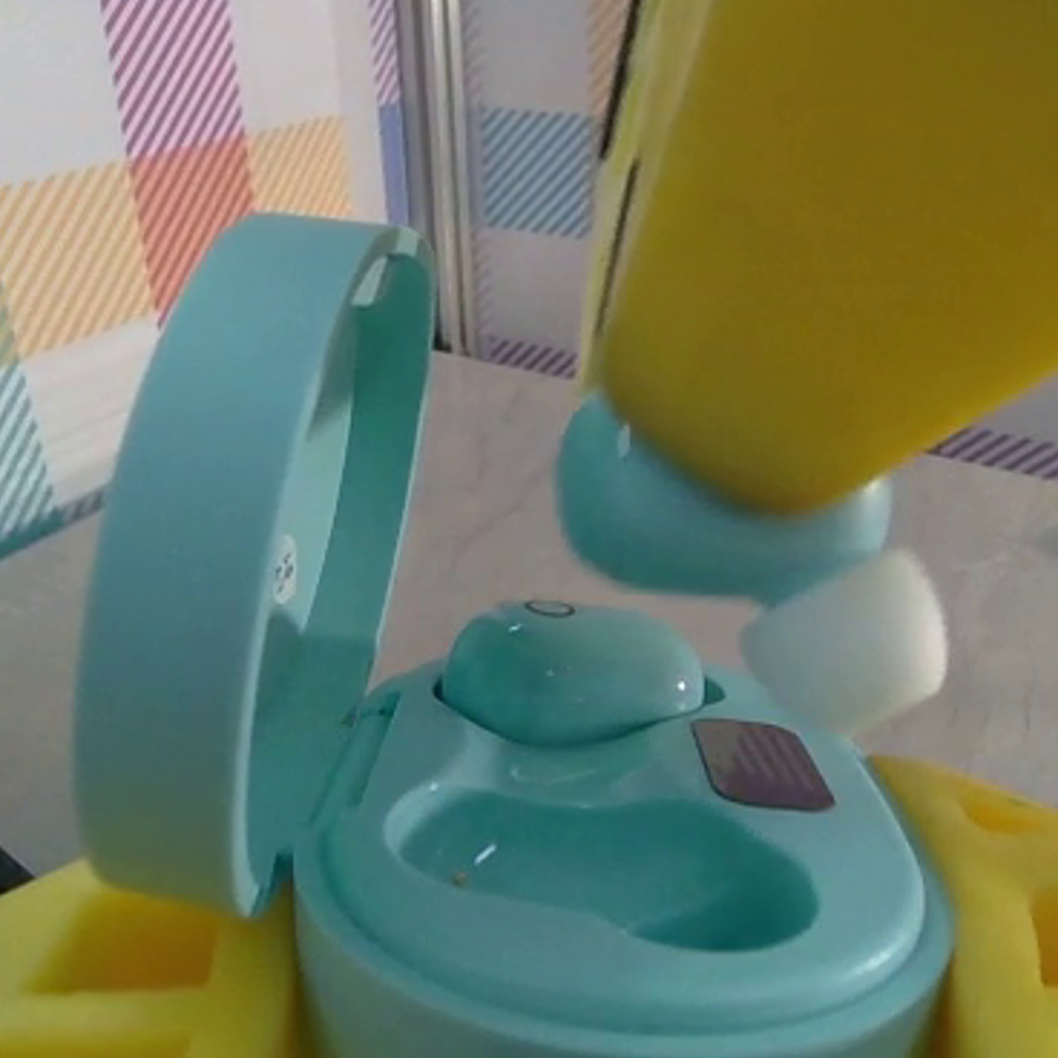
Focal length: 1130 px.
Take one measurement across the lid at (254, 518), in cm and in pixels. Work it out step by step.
Real span ≈ 3.5 cm
Endpoints: (170, 891), (322, 218)
Span in the image = √((322 − 170)² + (891 − 218)²) = 690 px
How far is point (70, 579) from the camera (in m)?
0.53
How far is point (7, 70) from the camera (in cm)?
54.5
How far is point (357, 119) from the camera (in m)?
0.78
